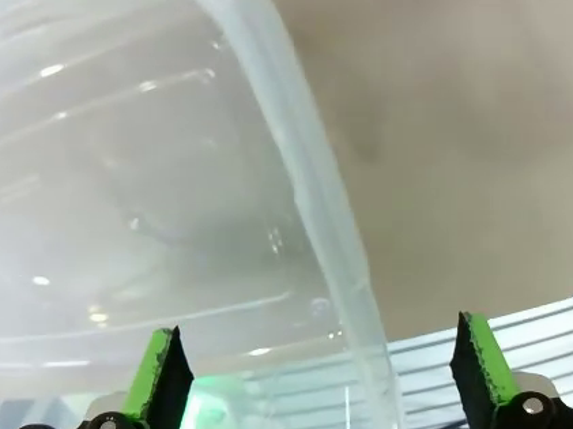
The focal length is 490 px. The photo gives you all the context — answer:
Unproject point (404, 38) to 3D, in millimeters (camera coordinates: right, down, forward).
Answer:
(42, -64, 168)

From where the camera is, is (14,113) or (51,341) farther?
(51,341)

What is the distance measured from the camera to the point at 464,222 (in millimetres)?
197

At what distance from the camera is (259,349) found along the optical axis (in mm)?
240

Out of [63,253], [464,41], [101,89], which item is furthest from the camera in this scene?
[63,253]

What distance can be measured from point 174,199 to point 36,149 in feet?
0.252

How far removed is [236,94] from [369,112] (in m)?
0.051

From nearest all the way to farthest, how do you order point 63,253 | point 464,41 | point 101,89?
point 464,41, point 101,89, point 63,253

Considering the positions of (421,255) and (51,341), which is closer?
(421,255)

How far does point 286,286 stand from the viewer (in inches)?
8.81

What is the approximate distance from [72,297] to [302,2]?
0.199m

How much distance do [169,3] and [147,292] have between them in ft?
0.470

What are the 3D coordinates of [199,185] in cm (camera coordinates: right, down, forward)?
(-3.8, -1.2, 21.1)

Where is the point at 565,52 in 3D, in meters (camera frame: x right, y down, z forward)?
(0.104, -0.061, 0.158)

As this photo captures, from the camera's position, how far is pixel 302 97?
17.9 cm

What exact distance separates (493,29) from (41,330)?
0.958 ft

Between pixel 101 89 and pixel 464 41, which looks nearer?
pixel 464 41

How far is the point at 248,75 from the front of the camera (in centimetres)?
17.6

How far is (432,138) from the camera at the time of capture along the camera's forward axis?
183 millimetres

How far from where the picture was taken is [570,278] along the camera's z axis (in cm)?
20.0

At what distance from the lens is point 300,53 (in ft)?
0.579

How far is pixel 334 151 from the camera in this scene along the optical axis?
0.625 feet

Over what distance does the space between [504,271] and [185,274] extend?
0.490 feet
